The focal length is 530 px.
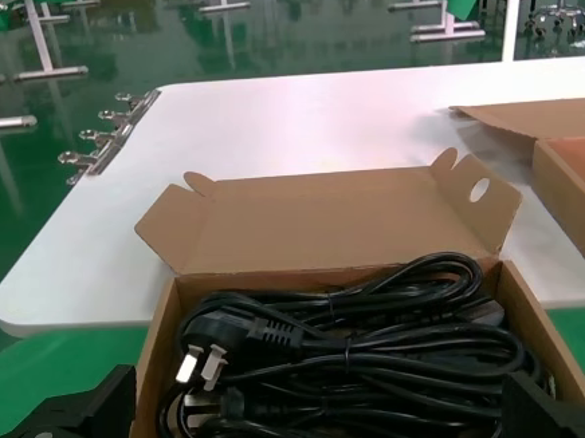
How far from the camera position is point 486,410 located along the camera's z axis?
0.942ft

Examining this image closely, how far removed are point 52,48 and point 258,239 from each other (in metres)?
4.364

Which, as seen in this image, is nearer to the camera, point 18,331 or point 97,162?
point 18,331

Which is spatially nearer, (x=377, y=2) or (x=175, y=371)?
(x=175, y=371)

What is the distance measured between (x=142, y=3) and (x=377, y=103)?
5.347 meters

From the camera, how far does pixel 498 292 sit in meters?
0.384

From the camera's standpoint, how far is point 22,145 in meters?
2.592

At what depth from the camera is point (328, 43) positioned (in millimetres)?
3583

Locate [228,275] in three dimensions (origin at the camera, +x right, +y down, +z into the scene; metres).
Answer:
(-0.047, 0.041, 0.391)

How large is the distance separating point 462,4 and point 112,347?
2.519 metres

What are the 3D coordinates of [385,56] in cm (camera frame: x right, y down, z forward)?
(58.9, -102.6, 325.3)

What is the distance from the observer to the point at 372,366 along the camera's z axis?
12.09 inches

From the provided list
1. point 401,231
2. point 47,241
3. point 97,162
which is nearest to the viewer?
point 401,231

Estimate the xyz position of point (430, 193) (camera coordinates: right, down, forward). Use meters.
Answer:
(0.134, -0.025, 0.511)

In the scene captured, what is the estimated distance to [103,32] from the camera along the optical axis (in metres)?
4.461

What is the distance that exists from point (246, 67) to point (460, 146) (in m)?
2.844

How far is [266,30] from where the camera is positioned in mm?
4034

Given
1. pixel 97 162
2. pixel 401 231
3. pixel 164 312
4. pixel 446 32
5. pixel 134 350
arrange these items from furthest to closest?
pixel 446 32
pixel 97 162
pixel 401 231
pixel 134 350
pixel 164 312

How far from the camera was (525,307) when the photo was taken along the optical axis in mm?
341

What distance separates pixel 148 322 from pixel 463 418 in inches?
9.50

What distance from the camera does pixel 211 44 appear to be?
379.3 cm

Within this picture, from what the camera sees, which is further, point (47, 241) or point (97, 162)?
point (97, 162)

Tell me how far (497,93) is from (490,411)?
1.888ft
